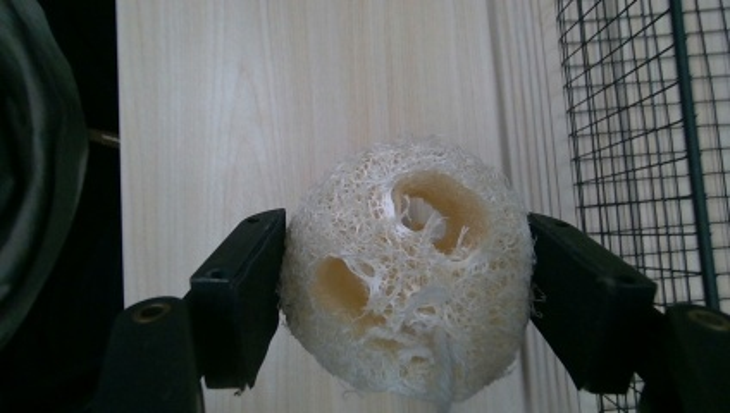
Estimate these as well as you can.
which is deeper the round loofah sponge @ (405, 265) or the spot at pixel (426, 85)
That would be the spot at pixel (426, 85).
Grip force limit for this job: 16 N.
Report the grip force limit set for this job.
16 N
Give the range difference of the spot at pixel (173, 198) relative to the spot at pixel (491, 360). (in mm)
My estimate is 124 millimetres.
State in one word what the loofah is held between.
Jaws
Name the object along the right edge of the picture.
A dark wire mesh basket or rack
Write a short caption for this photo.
A robot gripper holds a pale loofah sponge above a light wooden surface.
